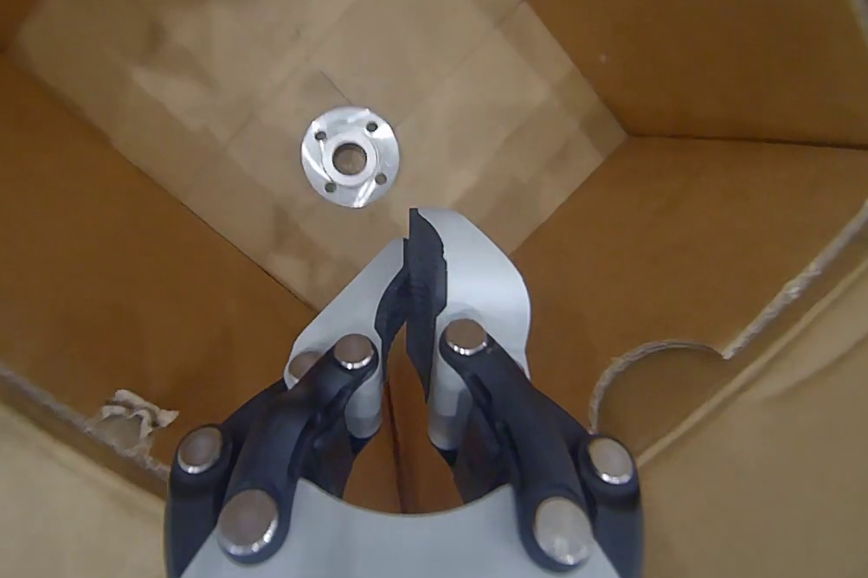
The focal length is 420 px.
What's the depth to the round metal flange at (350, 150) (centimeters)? 24 centimeters.
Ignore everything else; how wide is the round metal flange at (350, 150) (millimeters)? 56 millimeters.
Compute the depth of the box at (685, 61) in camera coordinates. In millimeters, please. 171 millimeters.
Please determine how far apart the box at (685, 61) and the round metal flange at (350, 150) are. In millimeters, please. 172 millimeters.
